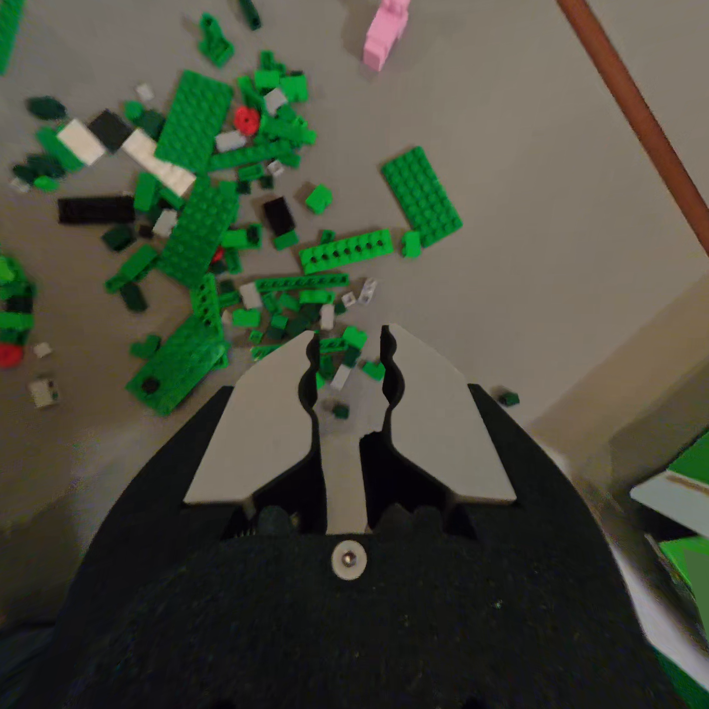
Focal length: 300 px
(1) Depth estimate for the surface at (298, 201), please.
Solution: Depth: 8.3 in.
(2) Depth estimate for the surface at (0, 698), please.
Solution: Depth: 7.7 in.
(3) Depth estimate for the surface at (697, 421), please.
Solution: Depth: 9.3 in.
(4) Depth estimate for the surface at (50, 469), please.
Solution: Depth: 7.9 in.
